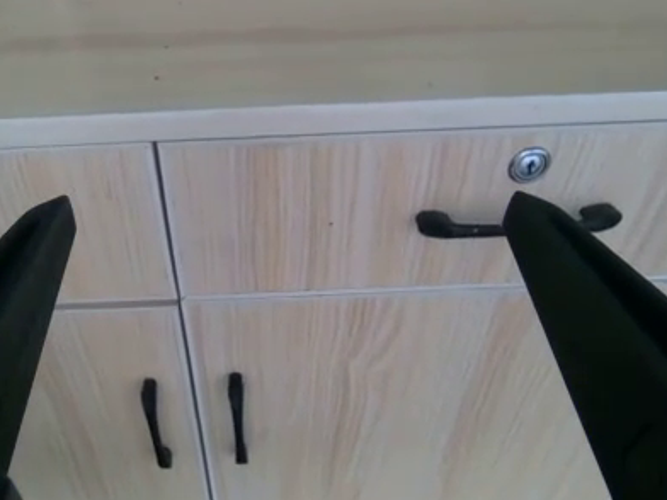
- How far does the spot at pixel (x=363, y=164) sit from the spot at pixel (x=545, y=89) in mm? No need to be exact. Don't use digits.
- one hundred seventeen millimetres
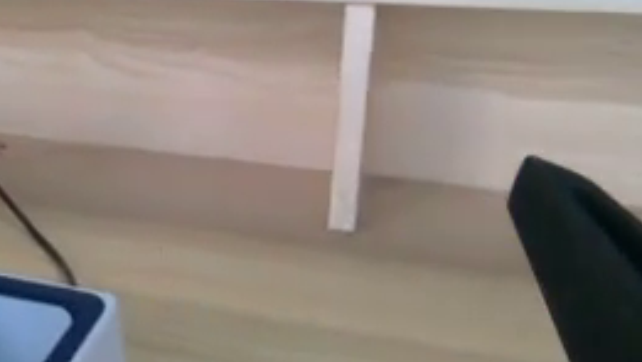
- How far does the spot at pixel (x=257, y=84) sit from the spot at pixel (x=284, y=20) in mm? No need to be exact. Don't use digits.
- fifty-seven millimetres
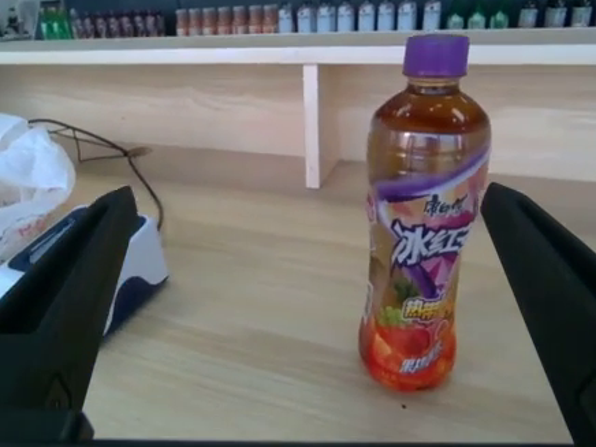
- How far does the spot at pixel (x=513, y=409) sit from the spot at pixel (x=193, y=263) in mm? No need to be exact. Don't use digits.
- two hundred ninety-nine millimetres
